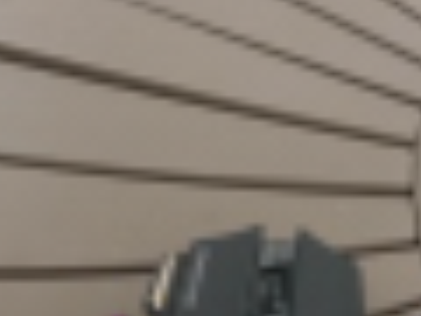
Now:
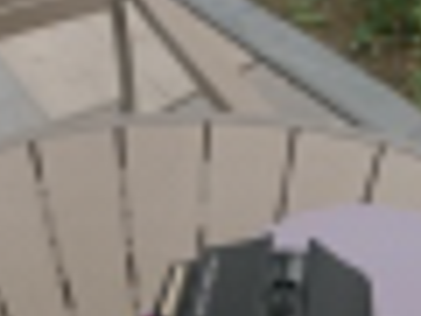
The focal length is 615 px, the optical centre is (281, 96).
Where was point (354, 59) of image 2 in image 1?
out of view
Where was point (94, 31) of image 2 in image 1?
out of view
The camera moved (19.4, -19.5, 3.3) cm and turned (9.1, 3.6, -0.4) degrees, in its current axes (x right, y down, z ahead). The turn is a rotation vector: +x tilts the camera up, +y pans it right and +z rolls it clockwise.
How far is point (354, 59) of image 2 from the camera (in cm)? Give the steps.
Match in image 1: out of view, so can't triangulate
Depth by eye: about 185.5 cm
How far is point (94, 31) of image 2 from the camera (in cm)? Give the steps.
Match in image 1: out of view, so can't triangulate
Depth by eye: about 188.5 cm
